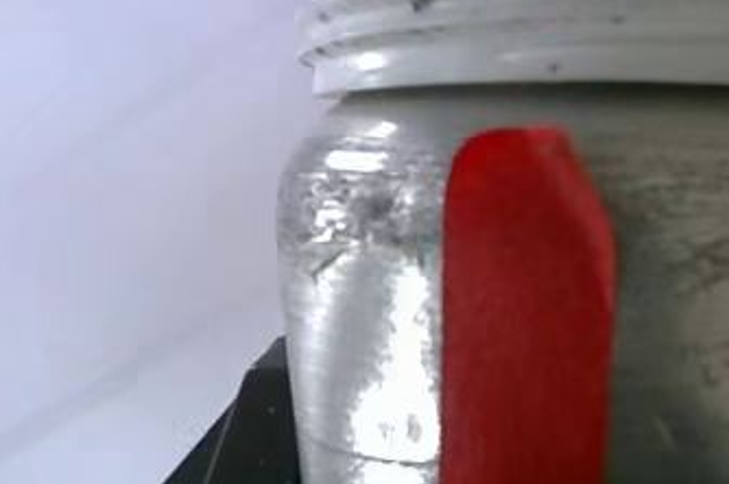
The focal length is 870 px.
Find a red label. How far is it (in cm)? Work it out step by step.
Location: (527, 450)
Endpoints: (440, 462), (606, 467)
Span in pixels = sqrt((606 - 440)**2 + (467 - 462)**2) = 166 px
Actual span ~ 1.1 cm
Depth = focal length * actual span / span in pixels = 870 * 1.1 / 166 = 5.8 cm
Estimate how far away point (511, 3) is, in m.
0.058
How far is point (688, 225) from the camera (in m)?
0.055
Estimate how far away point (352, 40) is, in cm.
6.4
